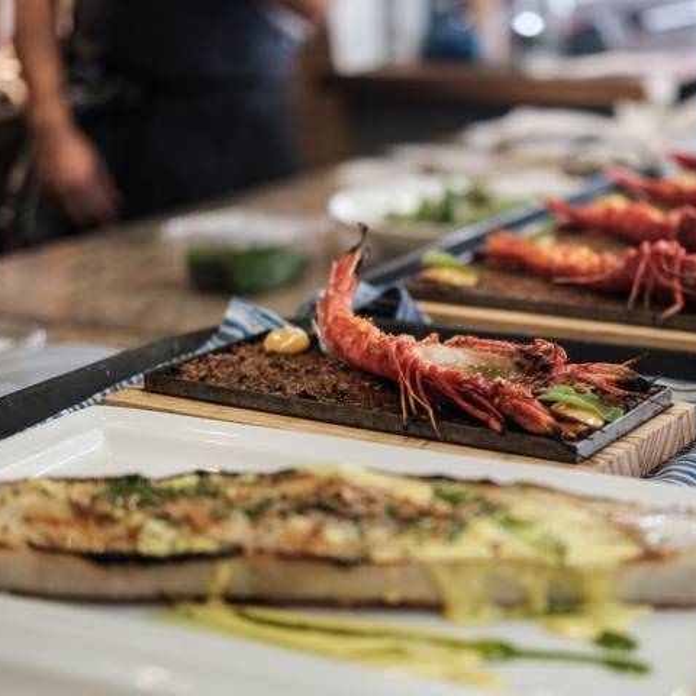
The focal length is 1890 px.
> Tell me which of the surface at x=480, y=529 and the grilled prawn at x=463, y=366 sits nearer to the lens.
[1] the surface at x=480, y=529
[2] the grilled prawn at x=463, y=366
1
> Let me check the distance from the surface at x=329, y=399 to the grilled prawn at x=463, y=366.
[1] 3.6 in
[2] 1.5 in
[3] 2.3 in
3
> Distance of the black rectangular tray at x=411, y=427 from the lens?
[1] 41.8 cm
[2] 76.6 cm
2
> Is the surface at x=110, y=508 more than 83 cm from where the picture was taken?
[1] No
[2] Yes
1
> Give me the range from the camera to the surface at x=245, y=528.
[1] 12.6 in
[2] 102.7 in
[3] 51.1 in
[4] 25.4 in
4
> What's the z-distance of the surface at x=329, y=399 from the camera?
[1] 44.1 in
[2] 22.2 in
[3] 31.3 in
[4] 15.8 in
3
